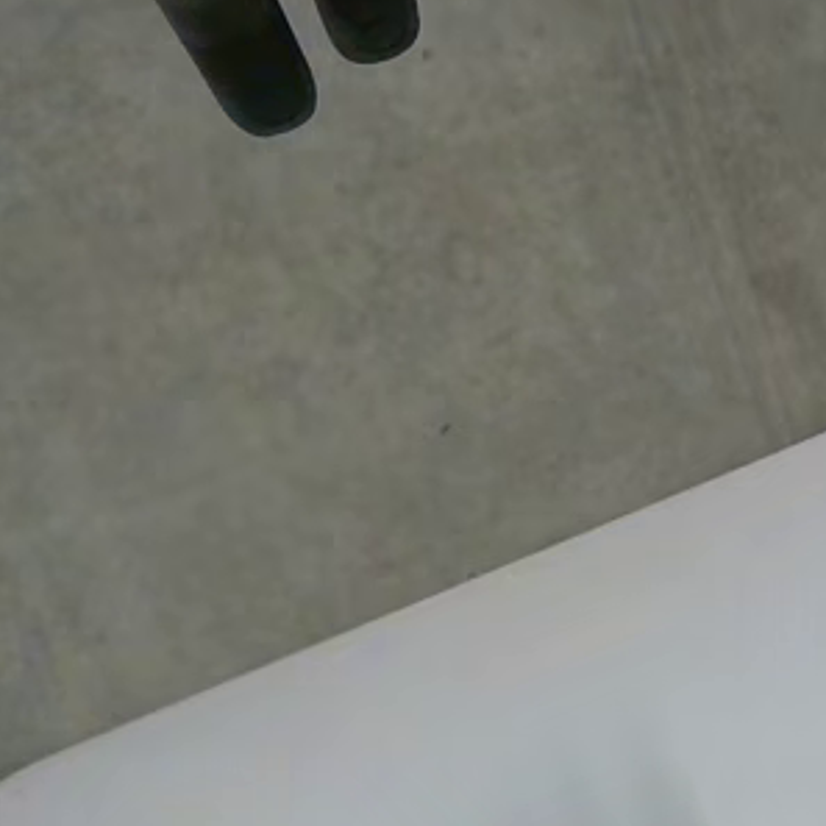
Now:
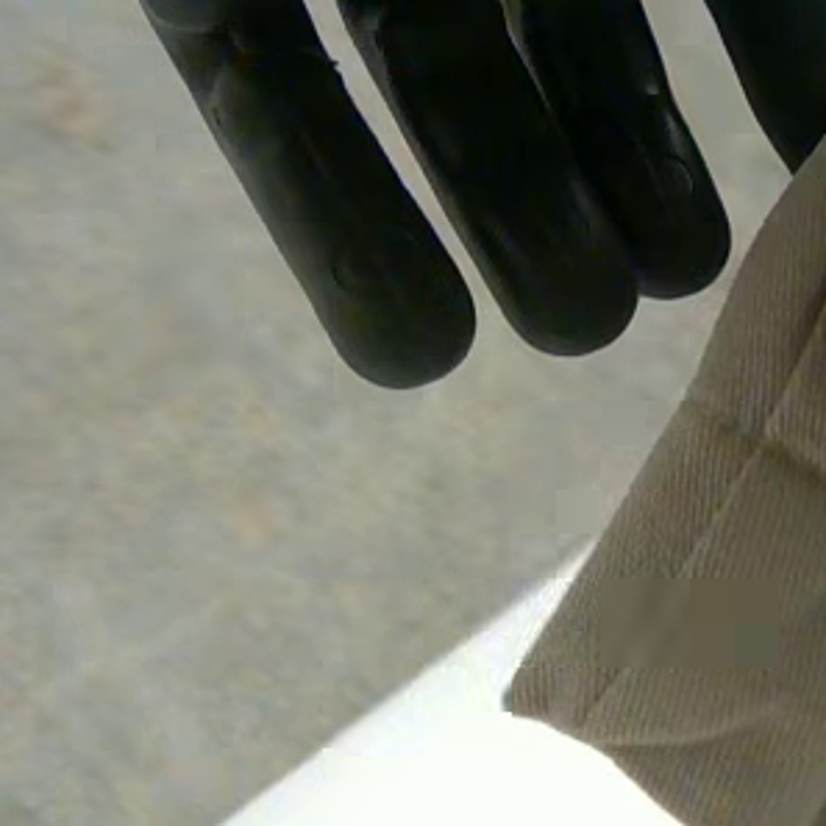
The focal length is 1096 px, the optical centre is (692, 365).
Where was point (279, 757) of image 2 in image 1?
[222, 662]
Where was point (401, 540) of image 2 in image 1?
[397, 478]
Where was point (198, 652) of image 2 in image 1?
[170, 537]
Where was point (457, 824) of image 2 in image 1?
[378, 777]
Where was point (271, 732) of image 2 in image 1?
[220, 635]
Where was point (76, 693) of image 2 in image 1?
[40, 547]
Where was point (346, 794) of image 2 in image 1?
[277, 716]
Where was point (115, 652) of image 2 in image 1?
[88, 516]
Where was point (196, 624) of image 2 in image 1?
[174, 509]
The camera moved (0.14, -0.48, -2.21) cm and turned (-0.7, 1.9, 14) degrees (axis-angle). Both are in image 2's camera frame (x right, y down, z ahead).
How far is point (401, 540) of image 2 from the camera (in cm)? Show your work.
In image 1: (397, 478)
Lens distortion: small
Corrected for the turn = (397, 478) rotated by (0.7, -1.9, -14) degrees = (393, 538)
Shift in x = 393 − 401 = -8 px, too small to triangulate
Depth by eye ≈ 70.3 cm
